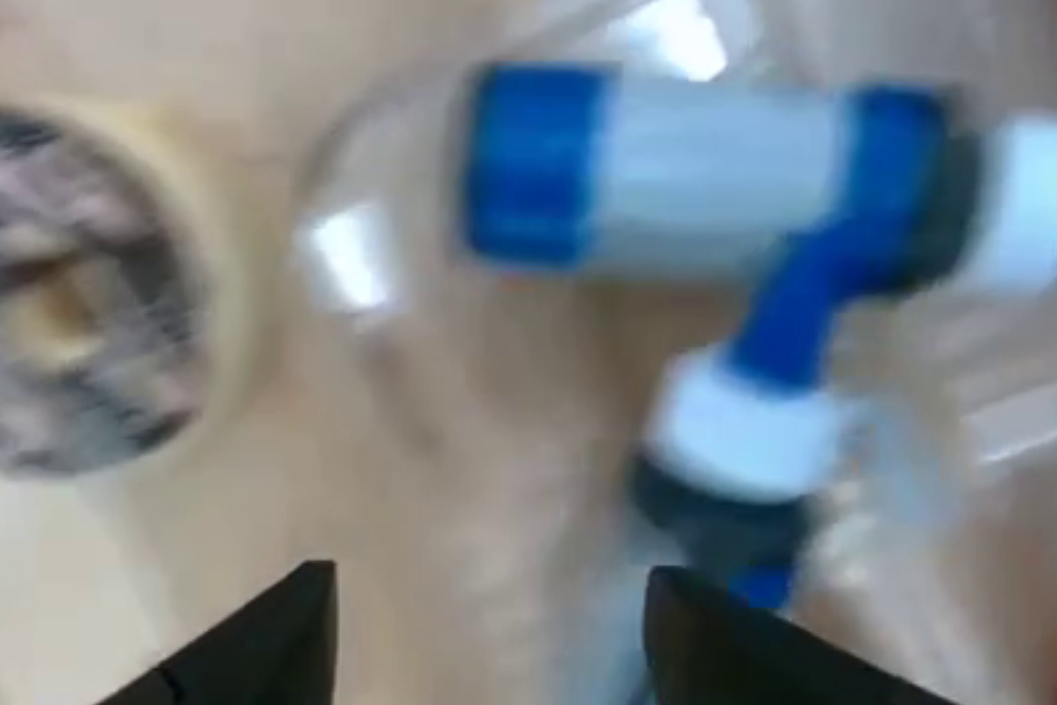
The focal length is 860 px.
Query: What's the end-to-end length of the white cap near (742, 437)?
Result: roughly 0.030 meters
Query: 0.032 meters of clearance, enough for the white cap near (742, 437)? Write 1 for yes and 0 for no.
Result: 1
